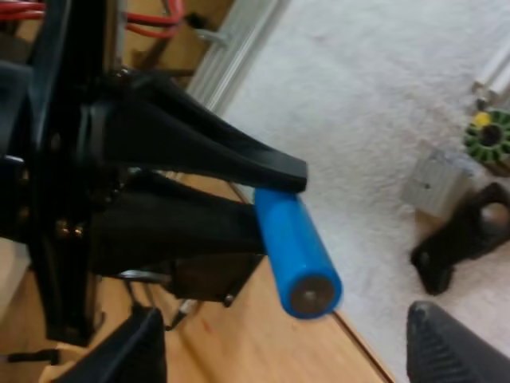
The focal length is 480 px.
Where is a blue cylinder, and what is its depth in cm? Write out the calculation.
Pixel: (308, 283)
Edge pixels: (269, 258), (322, 243)
Size in the image = sqrt((322 - 269)^2 + (258 - 243)^2) = 55 px
Real size ≈ 1.7 cm
Distance = focal length * real size / size in the image = 480 * 1.7 / 55 = 14.8 cm
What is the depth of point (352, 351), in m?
0.437
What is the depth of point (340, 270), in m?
0.466
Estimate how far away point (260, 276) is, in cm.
54.1
